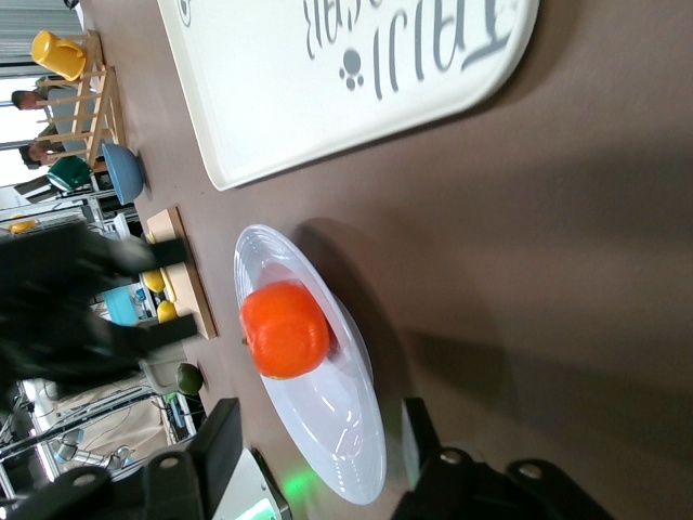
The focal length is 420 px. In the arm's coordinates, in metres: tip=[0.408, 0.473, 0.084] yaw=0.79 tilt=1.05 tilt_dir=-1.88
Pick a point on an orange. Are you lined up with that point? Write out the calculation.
Orange: at (283, 320)
Where the gripper would land if it went straight down: (467, 337)
Offset right in the picture ≈ -0.108 m
Offset up in the picture ≈ -0.037 m, ignoring height (the point only appears above the landing spot because of the viewpoint)
Picture right, in the arm's axes = (cos(yaw), sin(yaw)) = (cos(0.79), sin(0.79)) = (0.704, 0.710)
Picture up, in the arm's axes = (-sin(yaw), cos(yaw)) = (-0.710, 0.704)
Move = offset right × picture right + offset up × picture up = -0.108 × (0.704, 0.710) + (-0.037) × (-0.710, 0.704) = (-0.050, -0.103) m
Target = tip + move = (0.408, 0.473) + (-0.050, -0.103) = (0.358, 0.370) m
Length of the move = √((-0.050)² + (-0.103)²) = 0.114 m
Lined up (within 0.02 m)? 0.114 ≥ 0.02, so no
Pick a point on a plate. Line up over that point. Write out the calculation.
Plate: at (328, 411)
Where the gripper would land if it went straight down: (467, 337)
Offset right in the picture ≈ -0.111 m
Offset up in the picture ≈ -0.149 m
Picture right, in the arm's axes = (cos(yaw), sin(yaw)) = (cos(0.79), sin(0.79)) = (0.704, 0.710)
Picture up, in the arm's axes = (-sin(yaw), cos(yaw)) = (-0.710, 0.704)
Move = offset right × picture right + offset up × picture up = -0.111 × (0.704, 0.710) + (-0.149) × (-0.710, 0.704) = (0.028, -0.184) m
Target = tip + move = (0.408, 0.473) + (0.028, -0.184) = (0.436, 0.289) m
Length of the move = √(0.028² + (-0.184)²) = 0.186 m
Lined up before moving (within 0.02 m)? 0.186 ≥ 0.02, so no
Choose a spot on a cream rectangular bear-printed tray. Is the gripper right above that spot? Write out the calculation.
Cream rectangular bear-printed tray: at (292, 81)
Where the gripper would land if it went straight down: (467, 337)
Offset right in the picture ≈ -0.155 m
Offset up in the picture ≈ 0.101 m
Picture right, in the arm's axes = (cos(yaw), sin(yaw)) = (cos(0.79), sin(0.79)) = (0.704, 0.710)
Picture up, in the arm's axes = (-sin(yaw), cos(yaw)) = (-0.710, 0.704)
Move = offset right × picture right + offset up × picture up = -0.155 × (0.704, 0.710) + 0.101 × (-0.710, 0.704) = (-0.181, -0.039) m
Target = tip + move = (0.408, 0.473) + (-0.181, -0.039) = (0.227, 0.434) m
Length of the move = √((-0.181)² + (-0.039)²) = 0.185 m
Lined up (within 0.02 m)? 0.185 ≥ 0.02, so no
